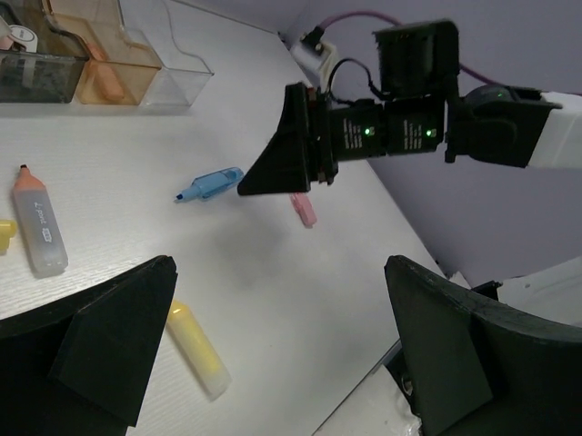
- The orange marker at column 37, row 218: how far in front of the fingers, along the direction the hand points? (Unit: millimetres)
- 103 millimetres
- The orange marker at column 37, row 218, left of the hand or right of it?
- left
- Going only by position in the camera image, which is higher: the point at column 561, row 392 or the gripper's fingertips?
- the gripper's fingertips
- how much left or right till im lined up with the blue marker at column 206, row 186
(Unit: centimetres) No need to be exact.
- left: 10 centimetres
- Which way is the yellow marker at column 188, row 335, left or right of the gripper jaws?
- left
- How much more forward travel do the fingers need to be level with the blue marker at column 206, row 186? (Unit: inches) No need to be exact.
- 9 inches
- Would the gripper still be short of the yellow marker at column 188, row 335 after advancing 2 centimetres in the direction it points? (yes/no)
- yes
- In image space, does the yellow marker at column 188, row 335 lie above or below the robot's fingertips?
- below
